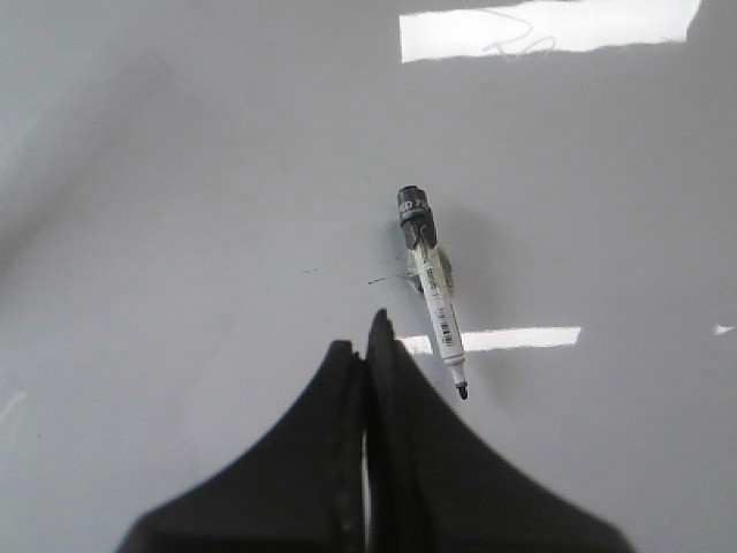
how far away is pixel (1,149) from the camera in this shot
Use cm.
Its depth is about 40.5 centimeters.

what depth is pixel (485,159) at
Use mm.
I'd say 403 millimeters.

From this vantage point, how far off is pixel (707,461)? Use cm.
35.1 centimeters, roughly.

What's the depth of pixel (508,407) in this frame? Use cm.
That's 36.1 centimeters.

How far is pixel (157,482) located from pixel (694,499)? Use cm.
Estimated: 32.9 centimeters.

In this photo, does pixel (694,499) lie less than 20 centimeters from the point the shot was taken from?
No

